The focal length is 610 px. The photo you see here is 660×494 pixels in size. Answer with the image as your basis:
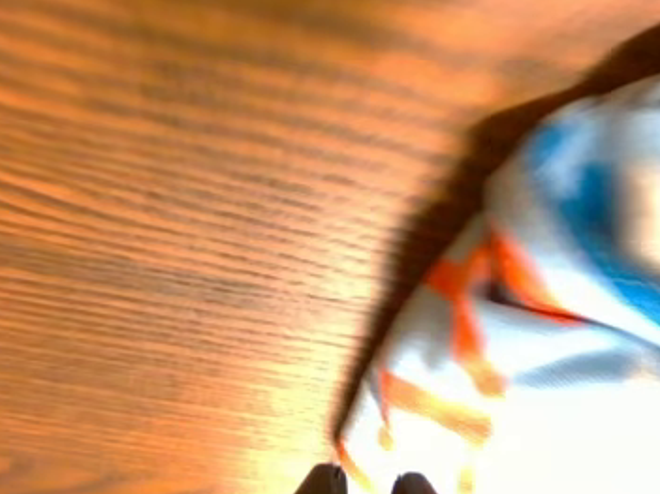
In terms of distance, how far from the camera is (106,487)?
0.701ft

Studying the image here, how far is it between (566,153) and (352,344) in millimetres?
78

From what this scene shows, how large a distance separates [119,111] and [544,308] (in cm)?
10.1

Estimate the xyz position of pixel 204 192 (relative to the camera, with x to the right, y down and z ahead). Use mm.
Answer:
(-29, -12, 145)

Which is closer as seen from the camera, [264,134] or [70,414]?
[264,134]

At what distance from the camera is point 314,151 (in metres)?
0.14

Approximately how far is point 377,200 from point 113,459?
13.1 cm

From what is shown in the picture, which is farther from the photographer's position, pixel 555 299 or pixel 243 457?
pixel 243 457

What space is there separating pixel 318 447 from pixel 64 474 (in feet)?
0.29

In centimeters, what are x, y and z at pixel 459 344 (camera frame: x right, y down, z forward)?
(3.0, 2.3, 13.9)

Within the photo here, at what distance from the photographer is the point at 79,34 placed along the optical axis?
0.416ft

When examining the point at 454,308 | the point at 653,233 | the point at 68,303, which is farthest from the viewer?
the point at 68,303

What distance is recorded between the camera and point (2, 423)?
0.20 m

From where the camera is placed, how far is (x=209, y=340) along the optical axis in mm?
171

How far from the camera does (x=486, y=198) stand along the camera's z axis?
137 millimetres

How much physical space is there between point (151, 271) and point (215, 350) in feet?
0.10

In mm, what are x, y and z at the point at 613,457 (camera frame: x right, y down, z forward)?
(68, 50, 139)

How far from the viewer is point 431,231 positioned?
0.15 m

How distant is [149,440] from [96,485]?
0.04 meters

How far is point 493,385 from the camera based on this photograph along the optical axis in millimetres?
137

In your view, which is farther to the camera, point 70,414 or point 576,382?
point 70,414

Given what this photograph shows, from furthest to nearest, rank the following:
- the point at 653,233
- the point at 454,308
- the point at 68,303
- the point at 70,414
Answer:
the point at 70,414, the point at 68,303, the point at 454,308, the point at 653,233

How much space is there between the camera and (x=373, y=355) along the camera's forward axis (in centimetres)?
16.9
